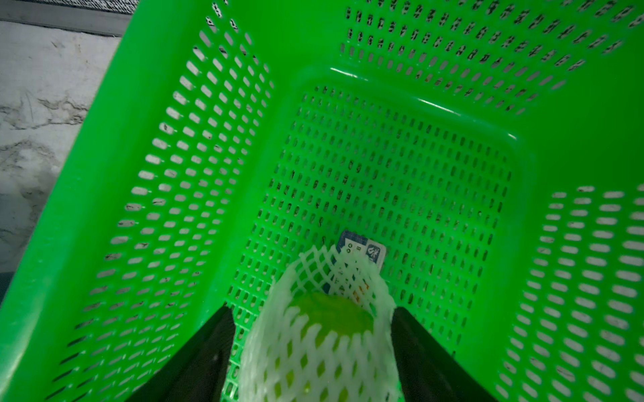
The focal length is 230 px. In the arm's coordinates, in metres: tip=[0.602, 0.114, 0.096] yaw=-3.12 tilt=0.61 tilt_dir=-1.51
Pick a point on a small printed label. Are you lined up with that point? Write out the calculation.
Small printed label: at (362, 249)
Where the gripper would land if it went straight down: (317, 285)
Offset right in the picture: about 0.032 m
Offset up in the picture: about 0.025 m
Picture right, in the arm's axes = (cos(yaw), sin(yaw)) = (cos(-3.12), sin(-3.12)) = (-1.000, -0.022)
Picture up, in the arm's axes = (-sin(yaw), cos(yaw)) = (0.022, -1.000)
Move = offset right * picture right + offset up * picture up = 0.032 * (-1.000, -0.022) + 0.025 * (0.022, -1.000) = (-0.031, -0.026) m
Target = tip + move = (0.602, 0.114) + (-0.031, -0.026) = (0.571, 0.088) m
Length of the move = sqrt((-0.031)^2 + (-0.026)^2) = 0.040 m
Lined up (within 0.02 m)? 0.040 >= 0.02, so no
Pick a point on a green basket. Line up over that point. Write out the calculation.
Green basket: at (139, 138)
Where the gripper would land if it went straight down: (317, 285)
Offset right in the picture: about -0.072 m
Offset up in the picture: about 0.071 m
Picture right, in the arm's axes = (cos(yaw), sin(yaw)) = (cos(-3.12), sin(-3.12)) = (-1.000, -0.022)
Picture up, in the arm's axes = (-sin(yaw), cos(yaw)) = (0.022, -1.000)
Move = offset right * picture right + offset up * picture up = -0.072 * (-1.000, -0.022) + 0.071 * (0.022, -1.000) = (0.074, -0.069) m
Target = tip + move = (0.602, 0.114) + (0.074, -0.069) = (0.676, 0.045) m
Length of the move = sqrt(0.074^2 + (-0.069)^2) = 0.101 m
Lined up before the move (within 0.02 m)? 0.101 >= 0.02, so no
